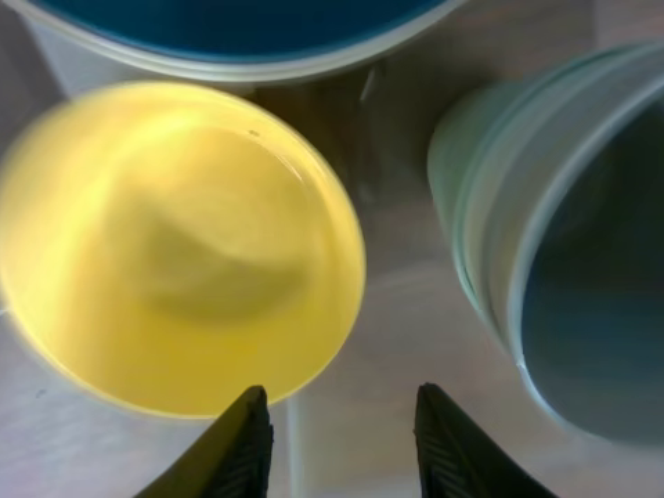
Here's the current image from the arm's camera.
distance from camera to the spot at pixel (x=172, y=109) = 17.6 cm
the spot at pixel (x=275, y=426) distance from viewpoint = 24.6 cm
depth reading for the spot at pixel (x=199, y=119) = 18.1 cm
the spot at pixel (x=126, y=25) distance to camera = 12.4 cm
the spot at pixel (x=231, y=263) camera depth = 20.4 cm
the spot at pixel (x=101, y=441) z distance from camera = 24.9 cm
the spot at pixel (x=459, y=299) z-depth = 21.8 cm
